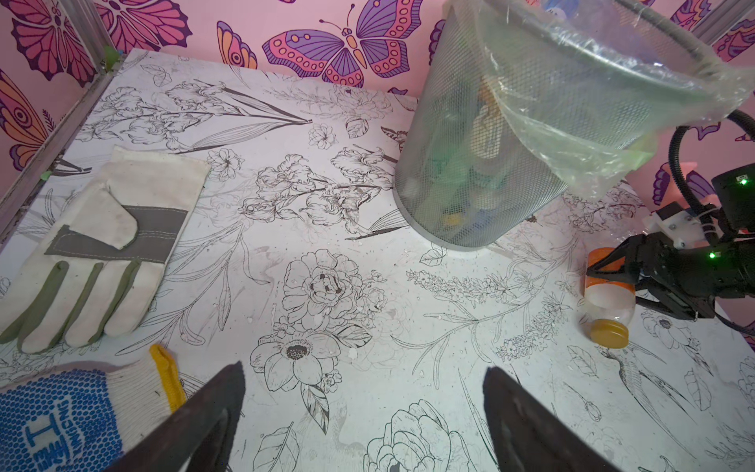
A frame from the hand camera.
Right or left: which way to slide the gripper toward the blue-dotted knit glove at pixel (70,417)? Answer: left
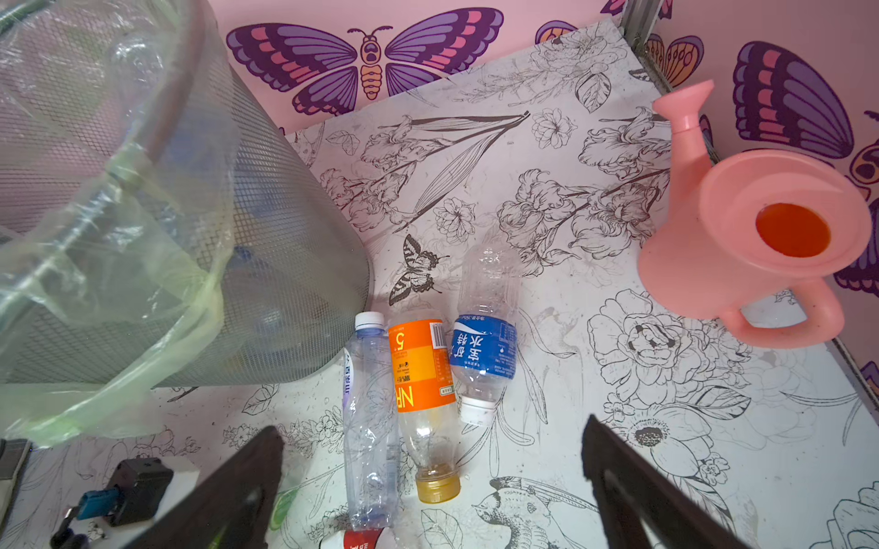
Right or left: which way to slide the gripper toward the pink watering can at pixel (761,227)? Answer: right
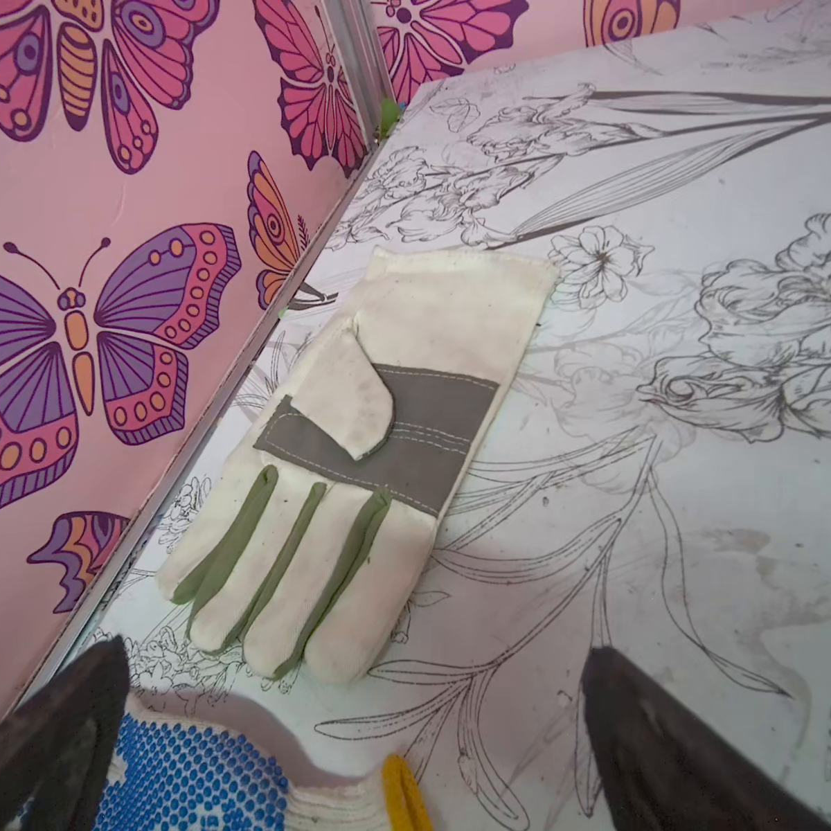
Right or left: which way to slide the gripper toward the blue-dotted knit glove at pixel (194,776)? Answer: left
